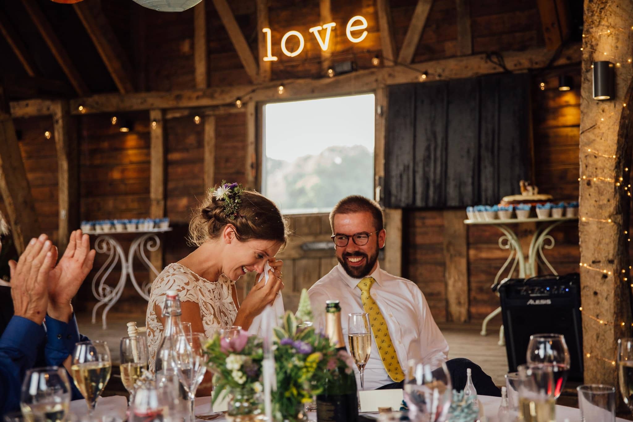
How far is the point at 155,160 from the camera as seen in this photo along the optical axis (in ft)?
25.0

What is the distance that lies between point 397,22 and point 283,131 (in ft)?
5.66

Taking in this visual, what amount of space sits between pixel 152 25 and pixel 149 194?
2.09 metres

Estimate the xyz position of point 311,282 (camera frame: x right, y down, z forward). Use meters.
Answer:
(-0.06, 0.78, 6.91)

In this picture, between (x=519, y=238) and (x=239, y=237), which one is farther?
(x=519, y=238)

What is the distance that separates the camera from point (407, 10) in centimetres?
661

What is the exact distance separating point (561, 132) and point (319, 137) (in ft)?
8.34

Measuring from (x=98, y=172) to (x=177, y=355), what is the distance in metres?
7.13

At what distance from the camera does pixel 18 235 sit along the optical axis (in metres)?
6.22

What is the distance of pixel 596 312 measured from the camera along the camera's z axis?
12.0ft

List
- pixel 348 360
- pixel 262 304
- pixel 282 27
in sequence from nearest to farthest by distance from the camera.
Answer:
pixel 348 360
pixel 262 304
pixel 282 27

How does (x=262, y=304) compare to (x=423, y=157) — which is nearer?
(x=262, y=304)

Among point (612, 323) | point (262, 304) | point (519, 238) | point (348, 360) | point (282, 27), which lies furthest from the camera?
point (282, 27)

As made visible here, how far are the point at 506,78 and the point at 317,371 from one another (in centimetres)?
543

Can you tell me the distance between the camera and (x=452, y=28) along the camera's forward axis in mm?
6453

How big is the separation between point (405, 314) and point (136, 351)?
1.49 m

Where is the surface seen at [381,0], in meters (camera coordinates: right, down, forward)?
(0.67, -2.16, 6.50)

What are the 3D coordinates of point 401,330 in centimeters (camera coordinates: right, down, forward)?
(36, 51, 270)

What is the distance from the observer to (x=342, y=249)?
9.25 feet

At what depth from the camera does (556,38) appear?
5797 millimetres

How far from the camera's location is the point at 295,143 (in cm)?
719

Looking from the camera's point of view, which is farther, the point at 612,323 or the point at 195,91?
the point at 195,91

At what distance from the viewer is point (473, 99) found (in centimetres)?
618
